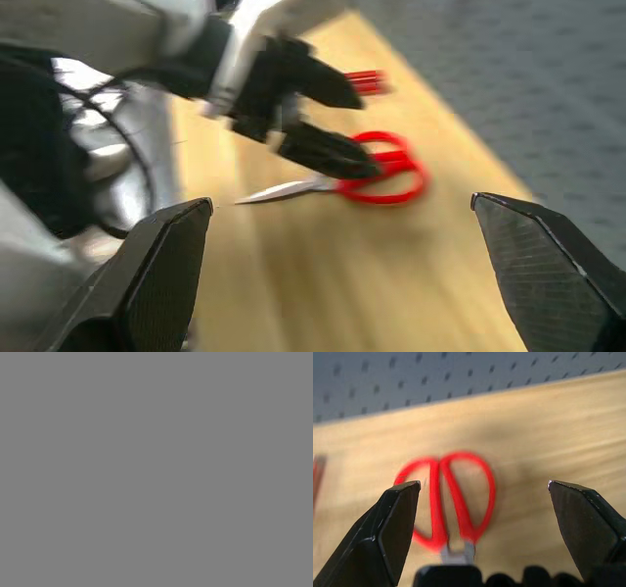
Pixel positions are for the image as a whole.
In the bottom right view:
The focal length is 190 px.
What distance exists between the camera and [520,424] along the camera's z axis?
0.201m

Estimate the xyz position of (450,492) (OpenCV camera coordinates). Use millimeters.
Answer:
(-16, 18, 161)

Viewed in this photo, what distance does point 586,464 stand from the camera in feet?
0.589

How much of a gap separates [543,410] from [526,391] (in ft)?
0.112

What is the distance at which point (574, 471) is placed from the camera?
0.176 m

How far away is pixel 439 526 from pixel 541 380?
7.89 inches

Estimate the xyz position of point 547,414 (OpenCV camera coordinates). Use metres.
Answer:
(0.085, -0.062, 0.208)

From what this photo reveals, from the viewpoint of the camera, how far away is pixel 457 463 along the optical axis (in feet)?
0.579

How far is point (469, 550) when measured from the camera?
0.142 metres

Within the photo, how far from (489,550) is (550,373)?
0.203 m

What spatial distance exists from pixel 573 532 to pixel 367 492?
0.158 metres

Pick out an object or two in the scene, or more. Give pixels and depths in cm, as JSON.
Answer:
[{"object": "red-handled scissors", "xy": [459, 509], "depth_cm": 15.2}]

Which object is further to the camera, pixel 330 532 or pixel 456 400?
pixel 456 400

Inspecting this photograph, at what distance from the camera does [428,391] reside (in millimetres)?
203

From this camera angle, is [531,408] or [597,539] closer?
[597,539]

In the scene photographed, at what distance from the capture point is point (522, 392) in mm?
223

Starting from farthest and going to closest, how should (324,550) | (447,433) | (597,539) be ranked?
(447,433), (324,550), (597,539)

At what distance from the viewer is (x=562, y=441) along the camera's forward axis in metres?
0.191
